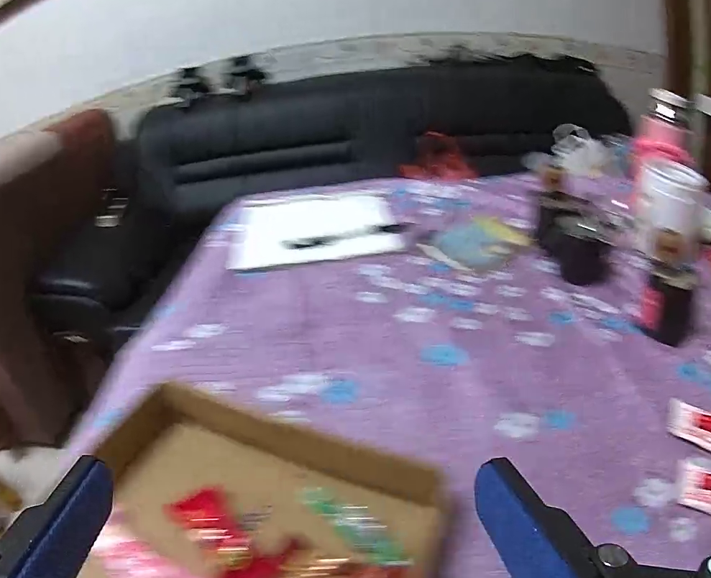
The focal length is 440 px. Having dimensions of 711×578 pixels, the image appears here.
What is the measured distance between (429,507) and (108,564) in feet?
0.616

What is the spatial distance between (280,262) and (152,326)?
16.0 cm

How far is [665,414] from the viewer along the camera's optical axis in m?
0.269

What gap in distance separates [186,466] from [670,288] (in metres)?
0.406

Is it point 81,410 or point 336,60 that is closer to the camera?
point 81,410

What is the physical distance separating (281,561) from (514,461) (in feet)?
0.515

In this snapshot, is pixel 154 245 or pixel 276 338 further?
pixel 154 245

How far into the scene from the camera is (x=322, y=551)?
0.211 m

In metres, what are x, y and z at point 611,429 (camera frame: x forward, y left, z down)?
(0.267, -0.187, 0.093)

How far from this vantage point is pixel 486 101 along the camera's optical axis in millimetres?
1359

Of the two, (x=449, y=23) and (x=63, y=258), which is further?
(x=449, y=23)

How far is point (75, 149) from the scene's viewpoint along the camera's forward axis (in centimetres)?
127.2

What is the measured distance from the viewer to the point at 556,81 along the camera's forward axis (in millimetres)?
1332

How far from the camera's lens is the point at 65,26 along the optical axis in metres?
1.309

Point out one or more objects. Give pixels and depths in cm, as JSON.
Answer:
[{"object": "shallow cardboard box", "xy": [394, 468], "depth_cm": 23.0}]

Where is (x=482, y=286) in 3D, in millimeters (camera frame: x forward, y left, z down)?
(428, -127, -4)

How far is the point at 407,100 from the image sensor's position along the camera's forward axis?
1357 millimetres

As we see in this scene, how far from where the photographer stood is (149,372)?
34.4 centimetres
